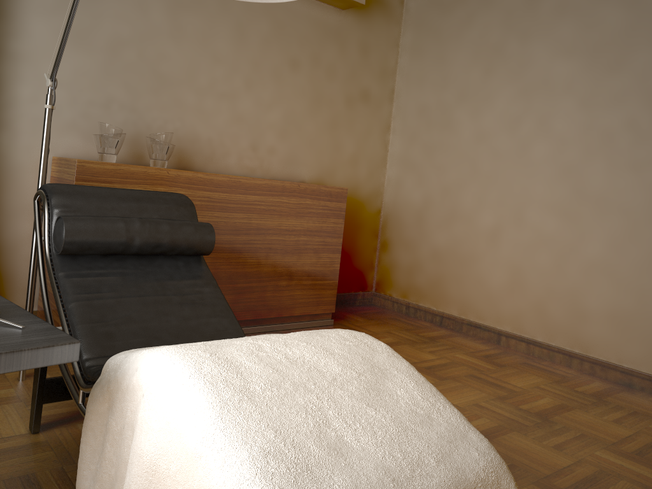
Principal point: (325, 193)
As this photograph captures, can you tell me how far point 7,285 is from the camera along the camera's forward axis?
111 inches

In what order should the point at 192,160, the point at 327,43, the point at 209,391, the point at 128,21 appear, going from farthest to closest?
the point at 327,43 → the point at 192,160 → the point at 128,21 → the point at 209,391

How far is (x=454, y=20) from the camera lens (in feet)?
13.3

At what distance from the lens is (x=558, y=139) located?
134 inches

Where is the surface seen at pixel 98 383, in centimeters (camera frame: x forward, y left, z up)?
(137, 56, -46)

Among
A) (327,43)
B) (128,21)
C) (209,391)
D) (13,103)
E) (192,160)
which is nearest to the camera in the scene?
(209,391)

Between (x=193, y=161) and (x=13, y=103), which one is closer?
(x=13, y=103)

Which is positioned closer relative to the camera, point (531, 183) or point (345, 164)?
point (531, 183)

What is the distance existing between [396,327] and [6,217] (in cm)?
241

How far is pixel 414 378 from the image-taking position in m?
1.33

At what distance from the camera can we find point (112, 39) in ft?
9.99

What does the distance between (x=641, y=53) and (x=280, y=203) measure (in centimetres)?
217

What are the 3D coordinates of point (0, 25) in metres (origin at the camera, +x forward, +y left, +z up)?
(2.71, 1.57, 0.81)

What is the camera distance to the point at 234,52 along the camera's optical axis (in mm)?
3525

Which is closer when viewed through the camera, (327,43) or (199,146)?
(199,146)

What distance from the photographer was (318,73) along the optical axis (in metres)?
3.96

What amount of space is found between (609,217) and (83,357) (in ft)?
9.08

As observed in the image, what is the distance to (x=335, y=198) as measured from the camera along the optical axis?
11.7 feet

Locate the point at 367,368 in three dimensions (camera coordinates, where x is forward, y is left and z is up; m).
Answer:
(1.31, -0.10, -0.41)

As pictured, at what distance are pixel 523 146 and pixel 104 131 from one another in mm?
2478

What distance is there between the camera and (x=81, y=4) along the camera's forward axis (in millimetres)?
2933

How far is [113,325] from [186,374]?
745 mm

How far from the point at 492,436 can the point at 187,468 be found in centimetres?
153
